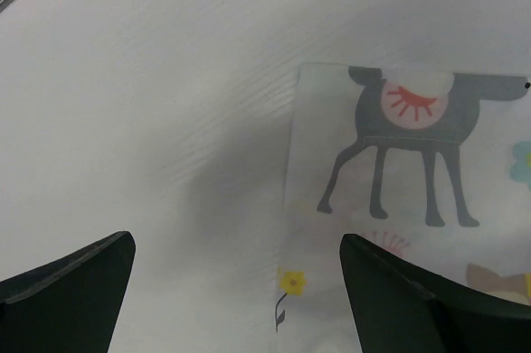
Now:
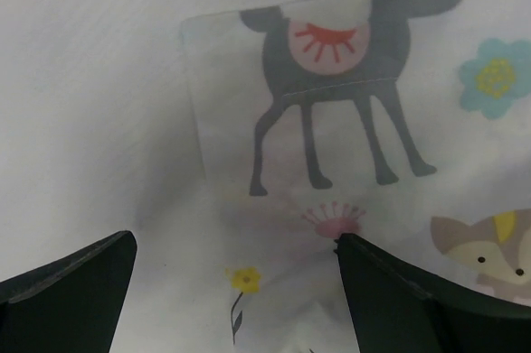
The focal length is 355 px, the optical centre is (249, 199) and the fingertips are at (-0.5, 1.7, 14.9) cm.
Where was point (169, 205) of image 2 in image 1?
[249, 205]
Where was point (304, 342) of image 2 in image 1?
out of view
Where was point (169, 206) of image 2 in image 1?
[249, 206]
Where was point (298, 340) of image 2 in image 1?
[332, 348]
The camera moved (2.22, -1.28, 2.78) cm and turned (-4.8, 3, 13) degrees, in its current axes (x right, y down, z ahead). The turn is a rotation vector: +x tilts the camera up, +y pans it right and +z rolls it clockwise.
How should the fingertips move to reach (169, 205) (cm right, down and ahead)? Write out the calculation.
In image 1: (249, 205)
Lens distortion: small
Corrected for the turn = (249, 205) rotated by (4.8, -3, -13) degrees = (229, 177)
Disparity in x = 229 - 169 = 60 px
Pixels from centre = 229 - 249 = -20 px
Depth = (focal length × move right - pixels from centre × move ahead) / disparity = (355 × 2.22 - (-20) × 2.78) / 60 = (788.1 - (-55.6)) / 60 = 843.7 / 60 = 14.1 cm
Right of the camera = (x - centre x) × depth / focal length = (169 - 249) × 14.1 / 355 = -3.2 cm
Down from the camera = (y - centre y) × depth / focal length = (205 - 199) × 14.1 / 355 = 0.2 cm
From the fingertips = (right, down, depth) - fingertips = (-3.2, 0.2, 14.1) - (-0.5, 1.7, 14.9) = (-2.7, -1.5, -0.8) cm
Is that point where the fingertips would close? maybe
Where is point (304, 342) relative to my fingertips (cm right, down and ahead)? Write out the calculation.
In image 1: out of view, so can't triangulate
Estimated depth ≈ 15.7 cm
Right of the camera = (x - centre x) × depth / focal length = (304 - 249) × 15.7 / 355 = 2.4 cm
Down from the camera = (y - centre y) × depth / focal length = (342 - 199) × 15.7 / 355 = 6.3 cm
From the fingertips = (right, down, depth) - fingertips = (2.4, 6.3, 15.7) - (-0.5, 1.7, 14.9) = (2.9, 4.6, 0.8) cm
Is that point where the fingertips would close? no
